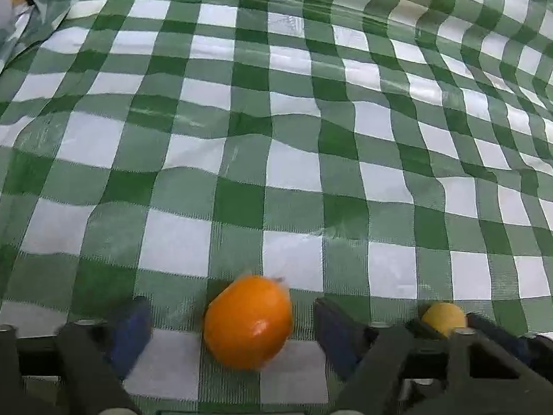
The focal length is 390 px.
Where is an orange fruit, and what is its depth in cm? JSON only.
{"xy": [249, 322], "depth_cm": 15.2}
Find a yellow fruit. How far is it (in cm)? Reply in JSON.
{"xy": [444, 318], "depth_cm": 18.3}
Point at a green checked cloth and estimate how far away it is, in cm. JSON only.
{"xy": [299, 122], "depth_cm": 25.5}
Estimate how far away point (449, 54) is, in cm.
35.1
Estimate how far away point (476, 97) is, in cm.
31.7
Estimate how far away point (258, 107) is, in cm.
25.9
